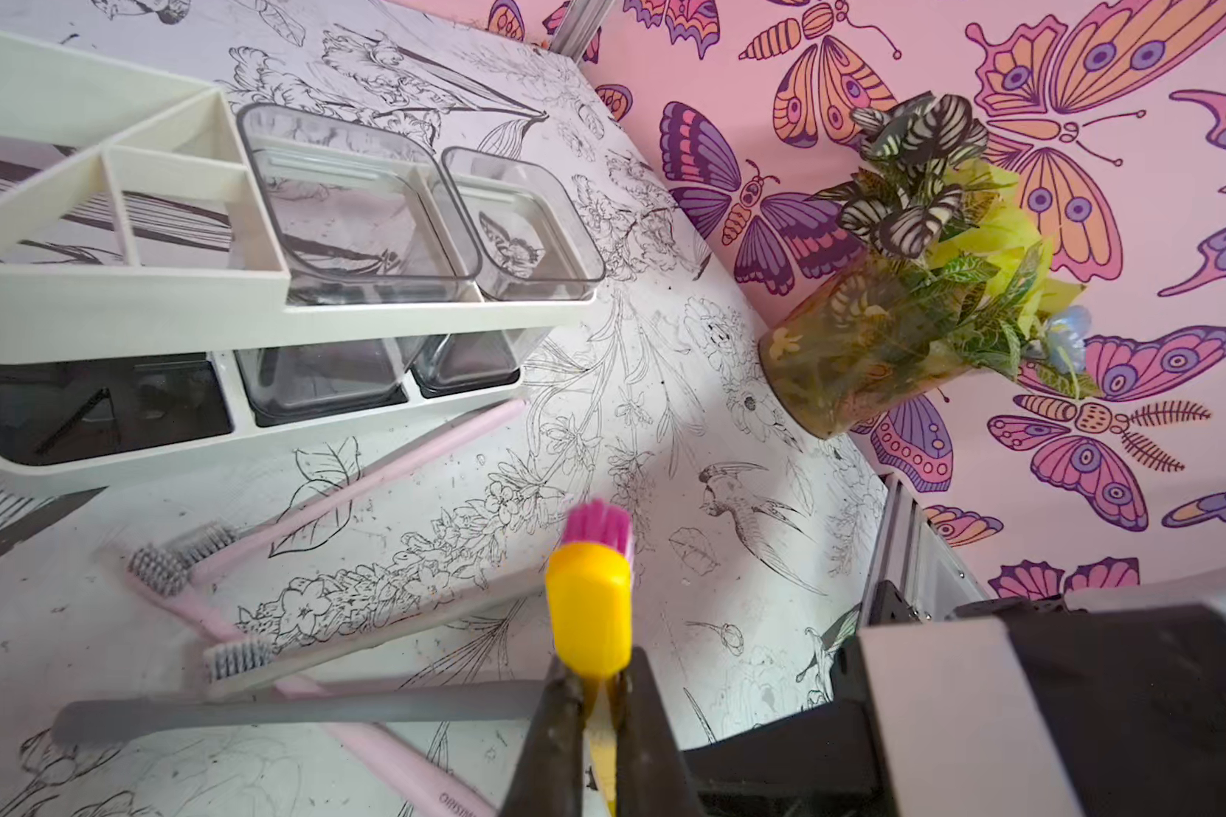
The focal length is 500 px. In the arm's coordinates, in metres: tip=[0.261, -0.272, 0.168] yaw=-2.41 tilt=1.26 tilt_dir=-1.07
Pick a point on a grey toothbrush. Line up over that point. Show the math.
Grey toothbrush: pixel (116, 721)
Where the gripper would land: (376, 766)
Gap right in the picture ~ -0.083 m
Gap up in the picture ~ 0.006 m
Picture right, in the arm's axes = (cos(yaw), sin(yaw)) = (cos(-2.41), sin(-2.41)) = (-0.744, -0.668)
Picture up, in the arm's axes = (-sin(yaw), cos(yaw)) = (0.668, -0.744)
Move = gap right * picture right + gap up * picture up = -0.083 * (-0.744, -0.668) + 0.006 * (0.668, -0.744) = (0.066, 0.051) m
Goal = tip + move = (0.261, -0.272) + (0.066, 0.051) = (0.327, -0.221) m
Distance to move = sqrt(0.066**2 + 0.051**2) = 0.083 m
Lined up to begin with (within 0.02 m)? 0.083 >= 0.02, so no
